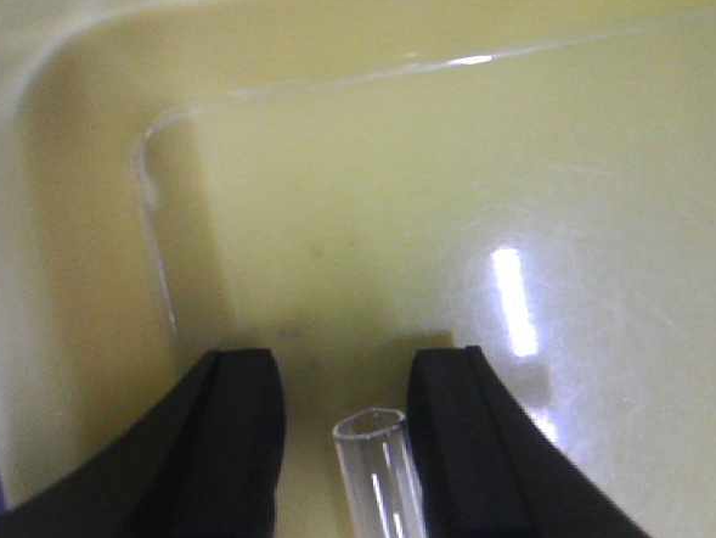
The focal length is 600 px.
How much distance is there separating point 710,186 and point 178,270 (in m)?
0.120

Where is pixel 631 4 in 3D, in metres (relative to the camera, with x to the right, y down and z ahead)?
(0.055, -0.054, 0.122)

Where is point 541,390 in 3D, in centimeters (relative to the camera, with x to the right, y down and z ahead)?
(4.2, 2.8, 14.0)

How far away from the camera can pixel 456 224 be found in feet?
0.443

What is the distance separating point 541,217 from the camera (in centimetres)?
13.6

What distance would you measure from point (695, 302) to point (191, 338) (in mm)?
113

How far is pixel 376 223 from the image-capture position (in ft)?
0.438

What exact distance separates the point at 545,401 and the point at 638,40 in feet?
0.271

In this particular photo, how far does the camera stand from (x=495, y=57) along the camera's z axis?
0.130 m

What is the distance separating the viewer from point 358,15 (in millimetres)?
108

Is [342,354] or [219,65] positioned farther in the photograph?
[342,354]

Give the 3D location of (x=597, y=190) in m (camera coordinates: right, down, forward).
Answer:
(0.054, -0.018, 0.137)

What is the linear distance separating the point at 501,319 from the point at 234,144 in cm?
7.1

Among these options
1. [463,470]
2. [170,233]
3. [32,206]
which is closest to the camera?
[463,470]

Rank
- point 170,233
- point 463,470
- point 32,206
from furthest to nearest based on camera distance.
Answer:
point 170,233 > point 32,206 > point 463,470

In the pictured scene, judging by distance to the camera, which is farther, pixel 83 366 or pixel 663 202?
pixel 663 202

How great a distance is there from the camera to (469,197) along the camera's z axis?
0.442 feet

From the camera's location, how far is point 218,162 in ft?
0.421

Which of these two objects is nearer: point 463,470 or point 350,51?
point 463,470

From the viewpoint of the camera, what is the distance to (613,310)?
5.46 inches

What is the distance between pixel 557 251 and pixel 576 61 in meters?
0.042

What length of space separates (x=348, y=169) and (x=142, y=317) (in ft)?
0.175

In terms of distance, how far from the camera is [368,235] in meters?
0.134
